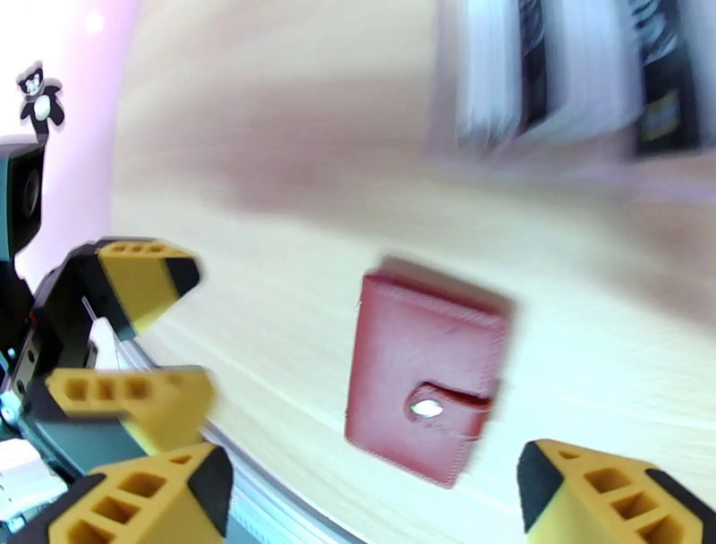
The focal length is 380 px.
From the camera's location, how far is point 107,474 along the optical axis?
0.06 metres

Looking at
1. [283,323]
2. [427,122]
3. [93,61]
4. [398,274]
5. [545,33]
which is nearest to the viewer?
[545,33]

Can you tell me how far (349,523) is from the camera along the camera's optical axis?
0.847 feet

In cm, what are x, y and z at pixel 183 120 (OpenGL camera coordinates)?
(-18.1, 15.5, -30.5)

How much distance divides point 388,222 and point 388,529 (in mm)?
217

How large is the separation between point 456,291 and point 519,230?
0.04m

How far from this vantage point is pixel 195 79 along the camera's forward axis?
28.5 centimetres

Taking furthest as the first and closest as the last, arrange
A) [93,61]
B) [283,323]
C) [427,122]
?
[93,61] > [283,323] > [427,122]

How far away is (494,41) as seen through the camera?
0.09m

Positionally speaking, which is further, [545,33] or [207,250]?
[207,250]

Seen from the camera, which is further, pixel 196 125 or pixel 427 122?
pixel 196 125

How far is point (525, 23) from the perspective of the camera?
8.2 cm

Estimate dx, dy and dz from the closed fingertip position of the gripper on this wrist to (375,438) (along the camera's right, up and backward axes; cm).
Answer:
(0.1, -4.1, -11.2)

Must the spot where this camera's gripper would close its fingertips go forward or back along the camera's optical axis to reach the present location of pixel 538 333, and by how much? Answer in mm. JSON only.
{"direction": "forward", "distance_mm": 63}

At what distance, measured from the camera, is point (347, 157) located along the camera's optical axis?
19.7 cm

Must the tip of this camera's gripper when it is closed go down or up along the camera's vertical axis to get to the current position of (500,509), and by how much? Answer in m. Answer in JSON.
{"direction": "down", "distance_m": 0.082}

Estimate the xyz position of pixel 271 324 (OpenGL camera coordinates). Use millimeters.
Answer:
(-70, -31, -262)

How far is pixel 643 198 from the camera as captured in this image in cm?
11.5

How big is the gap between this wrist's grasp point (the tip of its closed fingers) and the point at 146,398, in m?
0.08

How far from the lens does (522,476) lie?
8.8 centimetres

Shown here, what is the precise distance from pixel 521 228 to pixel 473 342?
54 mm

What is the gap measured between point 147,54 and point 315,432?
50.5 centimetres

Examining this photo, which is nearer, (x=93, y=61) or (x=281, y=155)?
(x=281, y=155)

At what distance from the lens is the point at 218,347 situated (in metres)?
0.32

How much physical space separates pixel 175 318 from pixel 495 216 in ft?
1.15

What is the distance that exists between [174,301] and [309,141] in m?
0.12

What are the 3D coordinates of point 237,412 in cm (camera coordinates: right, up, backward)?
(-12.5, -12.4, -32.3)
